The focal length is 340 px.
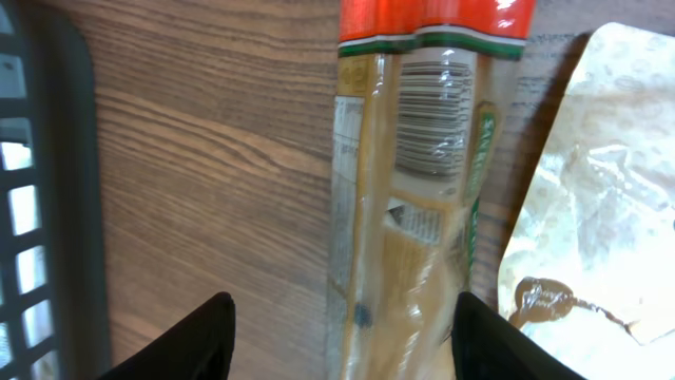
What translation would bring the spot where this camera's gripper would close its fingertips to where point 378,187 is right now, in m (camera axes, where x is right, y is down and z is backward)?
(0.015, -0.035, -0.028)

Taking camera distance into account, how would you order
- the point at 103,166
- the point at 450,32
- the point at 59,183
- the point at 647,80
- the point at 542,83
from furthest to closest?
the point at 103,166
the point at 59,183
the point at 542,83
the point at 647,80
the point at 450,32

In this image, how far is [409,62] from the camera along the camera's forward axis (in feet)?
0.347

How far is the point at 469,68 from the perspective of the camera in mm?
98

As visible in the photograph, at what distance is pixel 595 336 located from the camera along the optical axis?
139 millimetres

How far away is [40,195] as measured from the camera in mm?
205

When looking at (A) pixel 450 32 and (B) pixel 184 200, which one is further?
(B) pixel 184 200

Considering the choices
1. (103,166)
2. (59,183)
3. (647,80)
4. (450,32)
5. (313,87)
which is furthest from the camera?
(103,166)

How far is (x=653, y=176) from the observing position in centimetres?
11.7

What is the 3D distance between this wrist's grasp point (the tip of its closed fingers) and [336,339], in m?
0.070

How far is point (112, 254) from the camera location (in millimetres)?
252

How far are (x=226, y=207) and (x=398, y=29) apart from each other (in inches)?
5.74

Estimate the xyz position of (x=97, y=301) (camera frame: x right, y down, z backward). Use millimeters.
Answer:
(-185, 84, -259)

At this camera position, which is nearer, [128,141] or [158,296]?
[128,141]

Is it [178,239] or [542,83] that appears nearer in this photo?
[542,83]

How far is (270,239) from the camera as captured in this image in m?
0.202

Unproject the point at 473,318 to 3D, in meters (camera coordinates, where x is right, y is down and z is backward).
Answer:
(0.029, 0.028, -0.075)

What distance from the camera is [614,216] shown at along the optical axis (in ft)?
0.411

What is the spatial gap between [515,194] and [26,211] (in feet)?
0.875

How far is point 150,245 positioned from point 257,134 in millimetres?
120

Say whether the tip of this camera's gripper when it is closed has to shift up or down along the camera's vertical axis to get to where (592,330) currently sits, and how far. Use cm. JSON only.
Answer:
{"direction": "down", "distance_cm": 2.4}

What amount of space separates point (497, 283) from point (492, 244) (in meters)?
0.019

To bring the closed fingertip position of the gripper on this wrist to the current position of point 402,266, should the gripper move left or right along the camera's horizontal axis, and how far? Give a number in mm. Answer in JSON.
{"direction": "right", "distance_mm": 24}

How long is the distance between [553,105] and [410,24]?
0.078 m

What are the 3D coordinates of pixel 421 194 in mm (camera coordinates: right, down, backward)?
(27, 1, -111)

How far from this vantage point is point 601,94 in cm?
12.4
